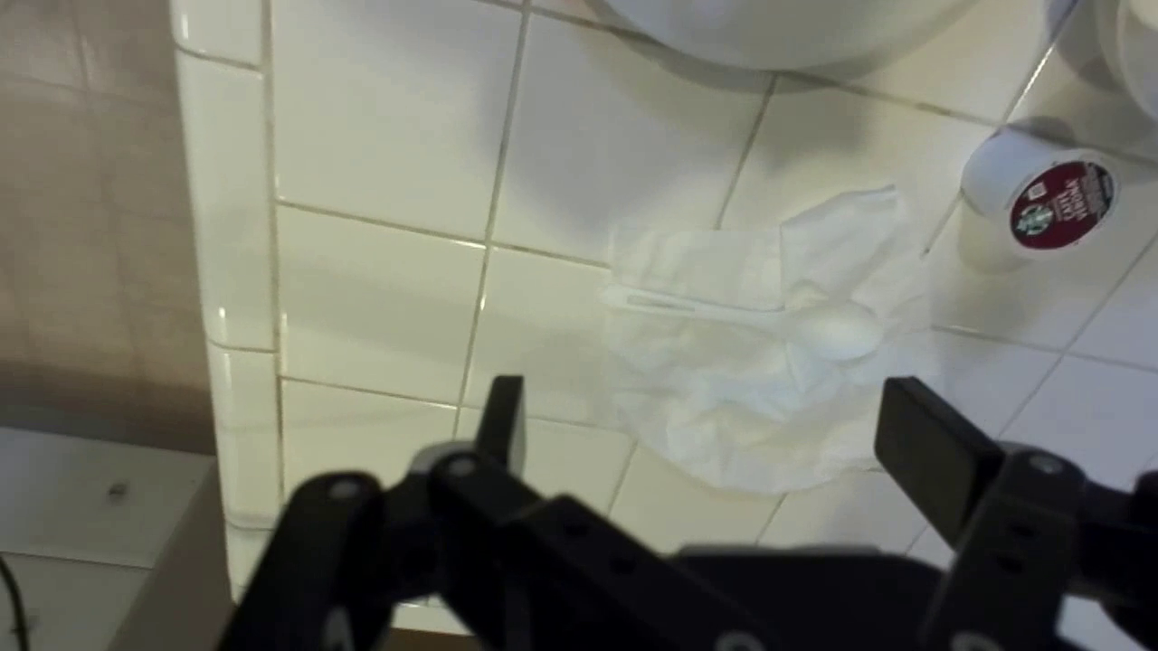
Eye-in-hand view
**Question:** I'd like to know the width of the napkin near (769, 426). I need it in centimetres. Number only.
**Answer:** 18.0

**Question:** Give me the depth of the counter near (381, 307). I need it in centimetres. Number only.
**Answer:** 35.4

**Question:** What's the z-distance of the white plastic spoon near (837, 332) from the camera? I need it in centimetres. Number only.
**Answer:** 36.4

